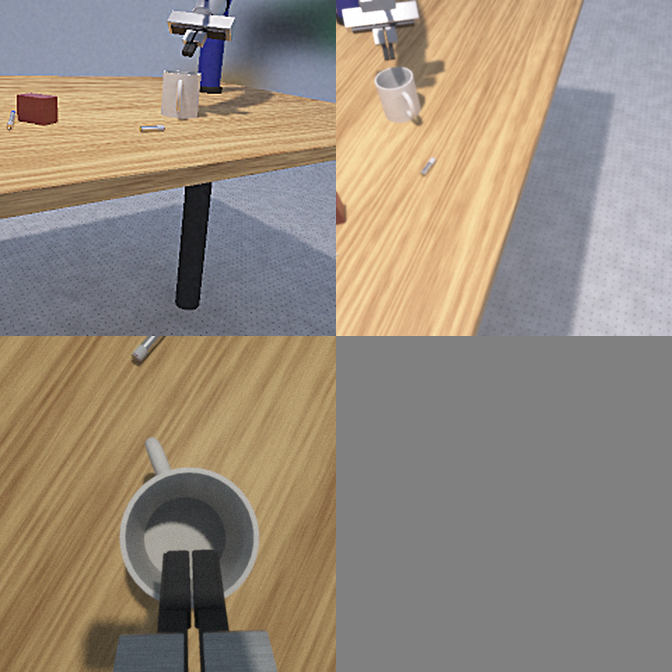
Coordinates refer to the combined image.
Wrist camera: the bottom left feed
- How far is pixel (159, 414) from me, looking through this camera? (in cm) Number only.
= 25.0
- How far is the battery located at (145, 348) from me, looking through this camera? (in cm) Number only.
= 25.0
- How far is pixel (200, 436) from me, looking through this camera? (in cm) Number only.
= 24.6
